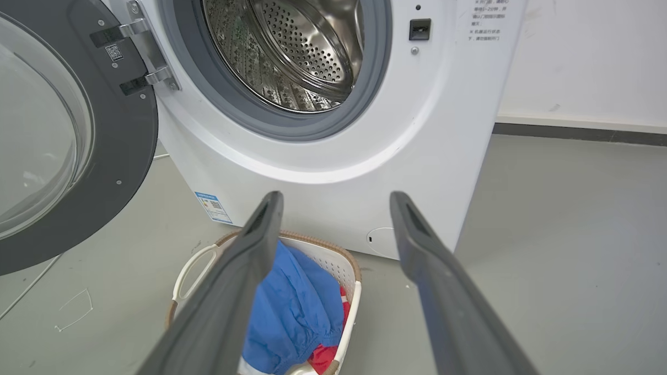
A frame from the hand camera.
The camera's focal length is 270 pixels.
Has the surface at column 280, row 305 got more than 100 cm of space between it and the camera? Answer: No
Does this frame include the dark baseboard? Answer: Yes
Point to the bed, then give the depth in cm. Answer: I don't see the bed anywhere in the frame.
